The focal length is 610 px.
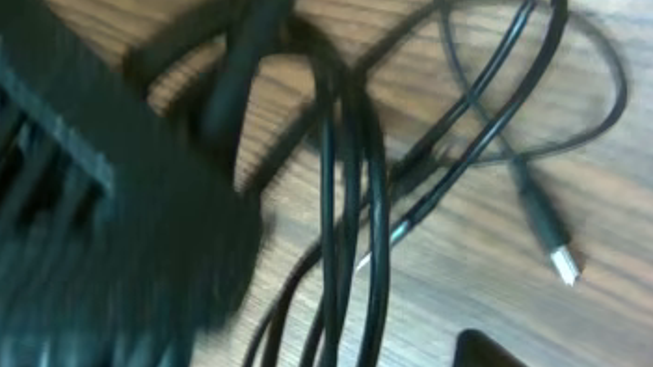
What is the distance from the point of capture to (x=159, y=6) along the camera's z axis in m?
0.300

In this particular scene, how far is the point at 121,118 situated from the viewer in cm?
6.2

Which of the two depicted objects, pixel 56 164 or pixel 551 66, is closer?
pixel 56 164

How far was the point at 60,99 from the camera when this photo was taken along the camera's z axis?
0.194 feet

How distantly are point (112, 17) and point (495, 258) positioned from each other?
225 mm

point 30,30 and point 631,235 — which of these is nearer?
point 30,30

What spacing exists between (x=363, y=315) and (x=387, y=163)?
0.071 metres

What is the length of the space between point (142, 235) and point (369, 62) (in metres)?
0.218

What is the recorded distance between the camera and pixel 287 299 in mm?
290

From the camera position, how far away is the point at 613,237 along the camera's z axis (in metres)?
0.243

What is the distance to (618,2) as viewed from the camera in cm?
23.1

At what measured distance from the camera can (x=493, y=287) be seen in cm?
26.1

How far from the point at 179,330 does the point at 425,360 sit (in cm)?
23.3

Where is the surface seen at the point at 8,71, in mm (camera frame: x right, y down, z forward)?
(-32, -11, 58)

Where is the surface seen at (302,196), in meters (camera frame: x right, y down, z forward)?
(-0.012, 0.006, 0.285)

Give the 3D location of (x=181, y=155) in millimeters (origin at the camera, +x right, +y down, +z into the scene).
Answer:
(-16, -3, 64)

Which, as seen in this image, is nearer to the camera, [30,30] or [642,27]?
[30,30]

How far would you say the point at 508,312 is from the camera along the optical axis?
26.0 centimetres

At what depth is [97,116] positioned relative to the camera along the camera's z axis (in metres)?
0.061

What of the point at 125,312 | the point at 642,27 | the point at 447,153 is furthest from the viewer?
the point at 447,153

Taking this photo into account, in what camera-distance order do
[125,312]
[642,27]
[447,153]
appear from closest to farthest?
[125,312], [642,27], [447,153]

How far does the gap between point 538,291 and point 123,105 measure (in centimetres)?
22.6

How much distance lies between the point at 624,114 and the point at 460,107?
0.199 feet
